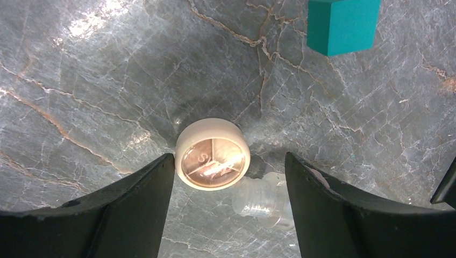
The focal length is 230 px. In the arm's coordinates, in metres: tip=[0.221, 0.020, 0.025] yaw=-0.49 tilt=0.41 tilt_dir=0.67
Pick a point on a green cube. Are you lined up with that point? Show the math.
Green cube: pixel (342, 19)
Where the gripper would land: (228, 156)
Error right in the picture ≈ 0.053 m
Error up in the picture ≈ 0.081 m
Picture right, in the arm's axes = (cos(yaw), sin(yaw)) = (cos(-0.49), sin(-0.49)) = (0.882, -0.471)
Picture up, in the arm's axes = (-sin(yaw), cos(yaw)) = (0.471, 0.882)
Move = error right · picture right + error up · picture up = 0.053 · (0.882, -0.471) + 0.081 · (0.471, 0.882) = (0.085, 0.046) m
New position = tip + move = (0.221, 0.020) + (0.085, 0.046) = (0.306, 0.066) m
Length of the move = √(0.085² + 0.046²) = 0.097 m
Lined up (within 0.02 m)? 0.097 ≥ 0.02, so no
